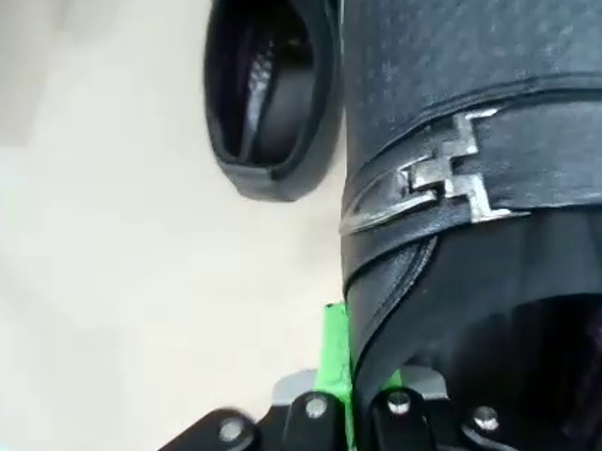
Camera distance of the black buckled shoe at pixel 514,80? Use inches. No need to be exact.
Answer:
around 4 in
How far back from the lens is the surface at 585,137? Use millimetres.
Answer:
around 90 mm
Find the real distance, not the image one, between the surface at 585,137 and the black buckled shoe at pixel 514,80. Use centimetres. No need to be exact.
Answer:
around 2 cm
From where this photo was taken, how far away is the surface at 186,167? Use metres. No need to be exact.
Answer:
around 0.36 m
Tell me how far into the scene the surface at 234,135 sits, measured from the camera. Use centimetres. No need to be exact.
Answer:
around 28 cm
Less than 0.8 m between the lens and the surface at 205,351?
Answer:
yes
